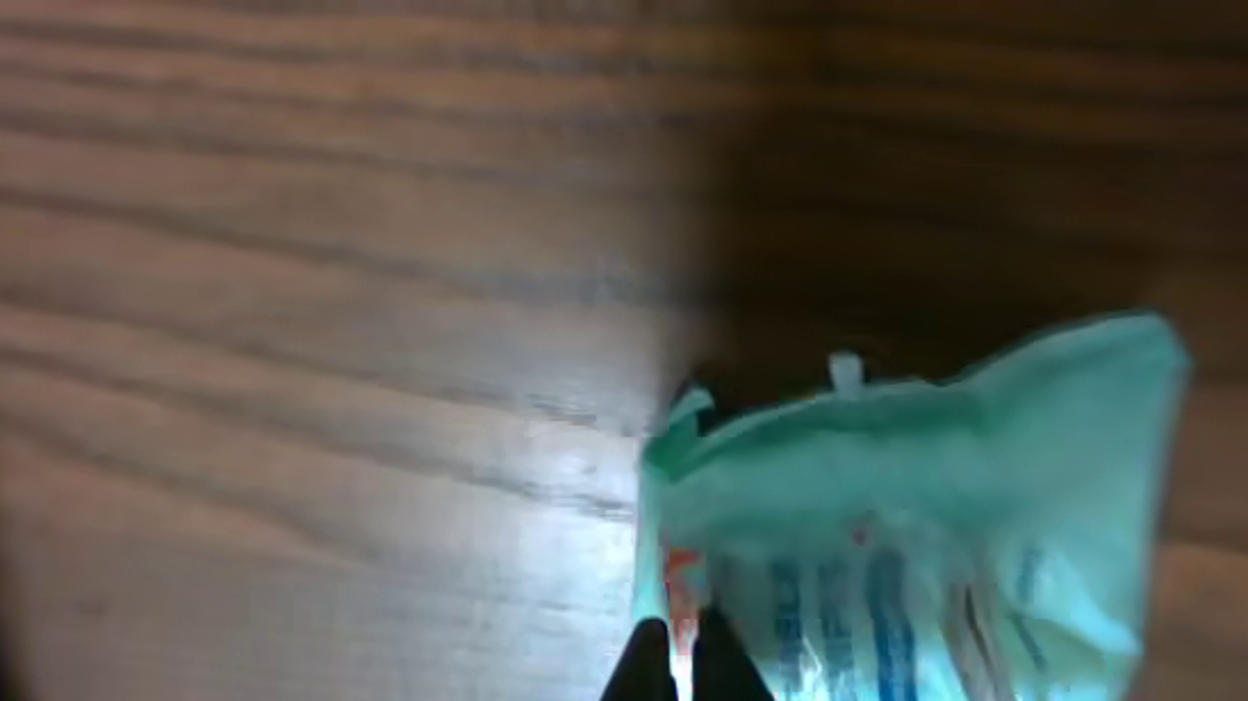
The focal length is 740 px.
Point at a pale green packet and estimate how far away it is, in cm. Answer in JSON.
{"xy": [905, 522], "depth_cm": 10.9}
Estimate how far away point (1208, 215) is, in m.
0.10
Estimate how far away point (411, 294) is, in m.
0.11
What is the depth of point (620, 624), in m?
0.13
